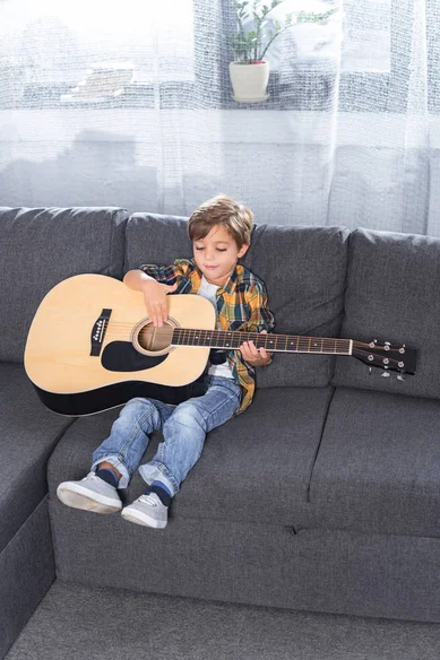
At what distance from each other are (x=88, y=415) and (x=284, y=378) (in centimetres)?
55

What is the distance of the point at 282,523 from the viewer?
80.4 inches

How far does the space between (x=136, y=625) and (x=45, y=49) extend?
1.82 metres

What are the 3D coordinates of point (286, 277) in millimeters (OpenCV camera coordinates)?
(185, -146, 2403)

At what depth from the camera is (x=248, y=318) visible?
2297mm

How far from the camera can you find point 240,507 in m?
2.03

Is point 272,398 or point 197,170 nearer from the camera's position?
point 272,398

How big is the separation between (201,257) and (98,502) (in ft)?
2.26

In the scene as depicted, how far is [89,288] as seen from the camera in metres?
2.40

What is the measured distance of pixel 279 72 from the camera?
8.77ft

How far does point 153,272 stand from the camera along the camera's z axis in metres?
2.39

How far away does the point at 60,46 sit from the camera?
2818 mm

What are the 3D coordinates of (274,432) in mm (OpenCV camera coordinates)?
(136, 256, 2174)

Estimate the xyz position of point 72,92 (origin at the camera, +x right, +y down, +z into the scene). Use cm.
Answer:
(-48, -78, 285)

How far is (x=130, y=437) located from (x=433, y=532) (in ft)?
2.45

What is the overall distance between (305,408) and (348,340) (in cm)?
30

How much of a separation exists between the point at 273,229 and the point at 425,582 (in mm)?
1022

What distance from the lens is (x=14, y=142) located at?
2.97 m

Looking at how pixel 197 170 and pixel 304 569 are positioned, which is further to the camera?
pixel 197 170

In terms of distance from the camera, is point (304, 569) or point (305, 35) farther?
point (305, 35)

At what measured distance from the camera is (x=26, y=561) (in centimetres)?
212
